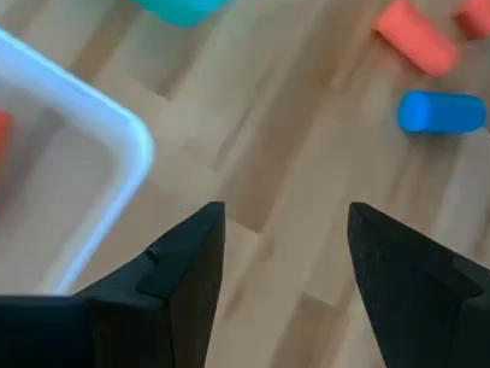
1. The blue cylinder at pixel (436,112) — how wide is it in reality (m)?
Approximately 0.029 meters.
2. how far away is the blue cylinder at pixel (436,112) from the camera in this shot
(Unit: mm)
Approximately 282 millimeters.
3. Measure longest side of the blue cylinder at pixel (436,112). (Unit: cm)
Approximately 6.8 centimeters.
